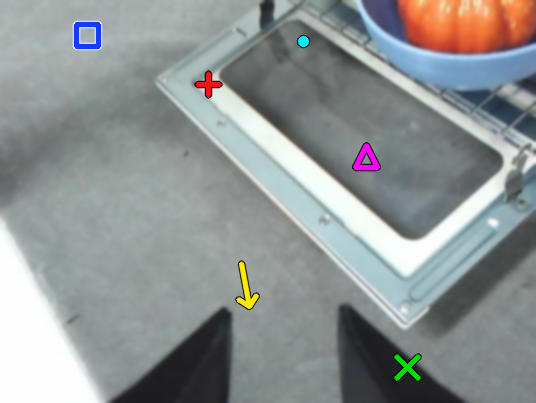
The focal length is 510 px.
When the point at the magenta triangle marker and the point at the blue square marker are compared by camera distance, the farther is the point at the blue square marker.
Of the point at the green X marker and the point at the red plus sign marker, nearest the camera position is the point at the green X marker.
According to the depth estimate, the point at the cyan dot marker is 48.3 cm from the camera.
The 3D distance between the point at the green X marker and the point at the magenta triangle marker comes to 32.3 cm.
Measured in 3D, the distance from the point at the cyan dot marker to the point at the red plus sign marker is 11.6 cm.
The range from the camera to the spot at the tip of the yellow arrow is 36.0 cm.
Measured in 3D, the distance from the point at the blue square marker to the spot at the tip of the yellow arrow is 36.6 cm.
